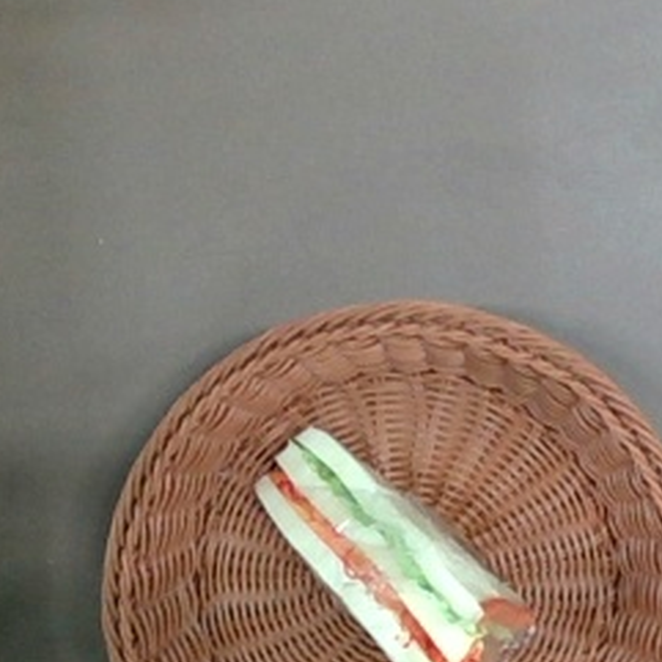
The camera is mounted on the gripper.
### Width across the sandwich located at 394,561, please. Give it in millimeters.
56 millimeters

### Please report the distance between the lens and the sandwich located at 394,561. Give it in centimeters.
48.2 centimeters

